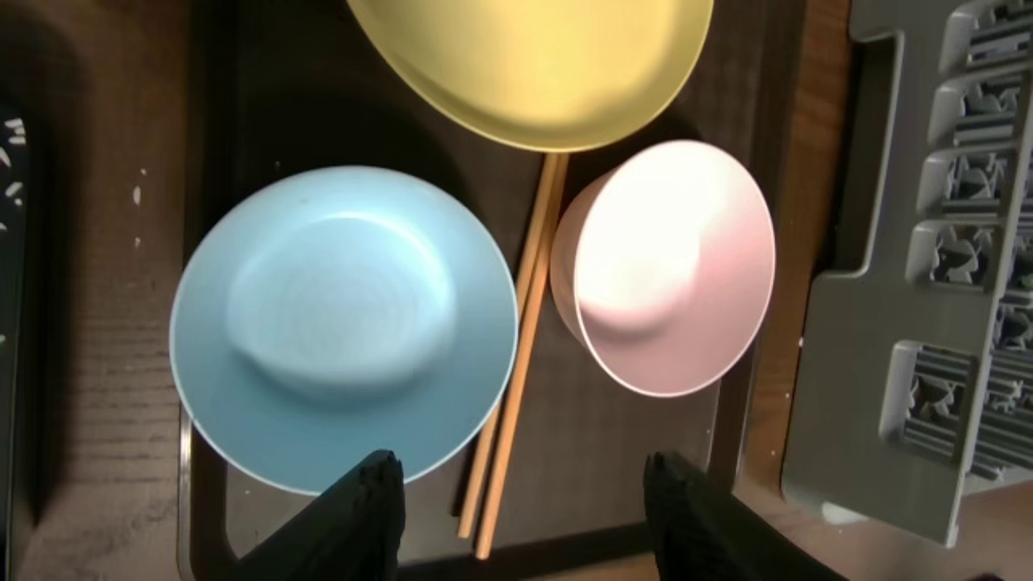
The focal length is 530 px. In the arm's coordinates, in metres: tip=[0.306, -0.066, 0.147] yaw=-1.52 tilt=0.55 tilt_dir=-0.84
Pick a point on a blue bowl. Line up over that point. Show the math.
Blue bowl: at (342, 336)
Where the gripper would land: (369, 329)
Gap right in the picture ~ -0.011 m
Gap up in the picture ~ -0.002 m
Picture right, in the arm's axes = (cos(yaw), sin(yaw)) = (cos(-1.52), sin(-1.52)) = (0.051, -0.999)
Picture up, in the arm's axes = (-sin(yaw), cos(yaw)) = (0.999, 0.051)
Move = gap right * picture right + gap up * picture up = -0.011 * (0.051, -0.999) + (-0.002) * (0.999, 0.051) = (-0.003, 0.011) m
Goal = tip + move = (0.306, -0.066) + (-0.003, 0.011) = (0.303, -0.055) m
Distance to move = sqrt((-0.003)**2 + 0.011**2) = 0.011 m
Lined up already (within 0.02 m)? 0.011 < 0.02, so yes
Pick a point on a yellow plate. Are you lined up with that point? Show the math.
Yellow plate: at (554, 73)
Where the gripper would land: (369, 329)
Gap right in the picture ~ 0.085 m
Gap up in the picture ~ 0.118 m
Picture right, in the arm's axes = (cos(yaw), sin(yaw)) = (cos(-1.52), sin(-1.52)) = (0.051, -0.999)
Picture up, in the arm's axes = (-sin(yaw), cos(yaw)) = (0.999, 0.051)
Move = gap right * picture right + gap up * picture up = 0.085 * (0.051, -0.999) + 0.118 * (0.999, 0.051) = (0.122, -0.079) m
Goal = tip + move = (0.306, -0.066) + (0.122, -0.079) = (0.428, -0.145) m
Distance to move = sqrt(0.122**2 + (-0.079)**2) = 0.145 m
Lined up (within 0.02 m)? 0.145 >= 0.02, so no
